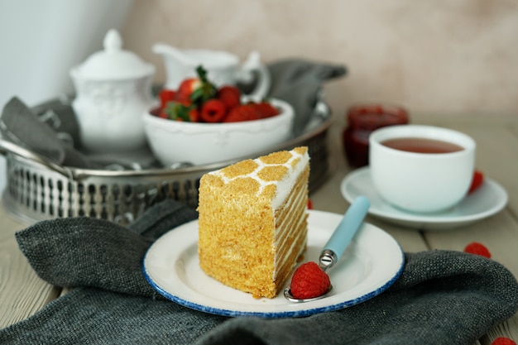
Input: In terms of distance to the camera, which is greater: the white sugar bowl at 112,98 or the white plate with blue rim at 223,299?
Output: The white sugar bowl
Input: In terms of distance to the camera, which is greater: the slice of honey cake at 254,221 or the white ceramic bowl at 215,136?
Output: The white ceramic bowl
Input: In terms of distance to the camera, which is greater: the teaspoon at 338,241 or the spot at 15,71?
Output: The spot at 15,71
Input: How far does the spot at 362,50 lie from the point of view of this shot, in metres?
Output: About 1.227 m
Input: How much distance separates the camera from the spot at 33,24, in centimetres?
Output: About 105.1 cm
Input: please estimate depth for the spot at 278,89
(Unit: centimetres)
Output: About 113.0 cm
